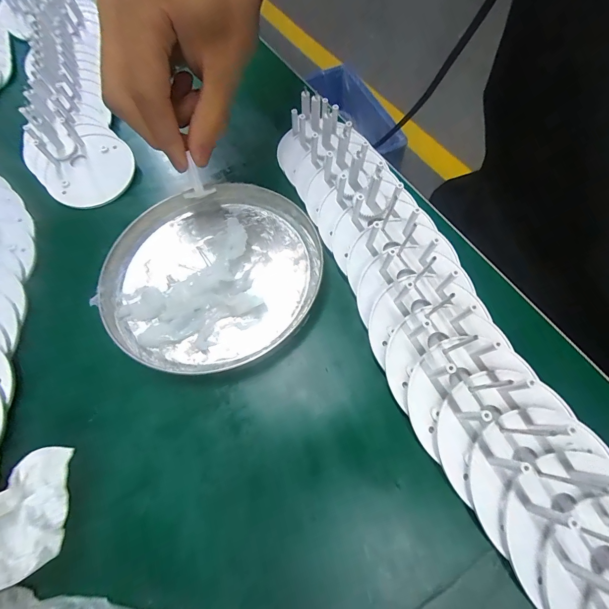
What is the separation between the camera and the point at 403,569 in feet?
0.444

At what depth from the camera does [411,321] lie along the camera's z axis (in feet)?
0.567

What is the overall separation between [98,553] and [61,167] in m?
0.246

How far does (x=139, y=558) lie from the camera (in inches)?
5.55

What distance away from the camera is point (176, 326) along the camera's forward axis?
18.9cm

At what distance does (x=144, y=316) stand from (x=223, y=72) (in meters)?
0.142

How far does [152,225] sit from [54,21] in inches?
9.80

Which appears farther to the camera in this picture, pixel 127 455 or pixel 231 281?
pixel 231 281

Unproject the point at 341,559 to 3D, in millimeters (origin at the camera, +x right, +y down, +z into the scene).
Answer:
(15, 103, 138)

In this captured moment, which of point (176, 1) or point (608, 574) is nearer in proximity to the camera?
point (608, 574)

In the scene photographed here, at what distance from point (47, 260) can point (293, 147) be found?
0.588 feet

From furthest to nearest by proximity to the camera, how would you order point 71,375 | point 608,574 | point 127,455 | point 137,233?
1. point 137,233
2. point 71,375
3. point 127,455
4. point 608,574

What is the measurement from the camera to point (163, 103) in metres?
0.176

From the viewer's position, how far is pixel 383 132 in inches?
38.36

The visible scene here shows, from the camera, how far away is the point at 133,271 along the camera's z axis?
212 millimetres

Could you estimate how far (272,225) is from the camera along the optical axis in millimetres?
224

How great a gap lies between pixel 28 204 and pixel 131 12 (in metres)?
0.149

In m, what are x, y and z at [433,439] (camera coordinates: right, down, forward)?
(0.057, 0.060, 0.151)

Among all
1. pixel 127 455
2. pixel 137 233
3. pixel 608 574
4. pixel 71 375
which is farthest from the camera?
pixel 137 233

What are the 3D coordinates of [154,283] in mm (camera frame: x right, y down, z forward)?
(-91, -13, 208)

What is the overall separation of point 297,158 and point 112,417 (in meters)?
0.194

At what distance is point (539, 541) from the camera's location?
12.9 cm

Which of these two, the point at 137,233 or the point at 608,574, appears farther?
the point at 137,233
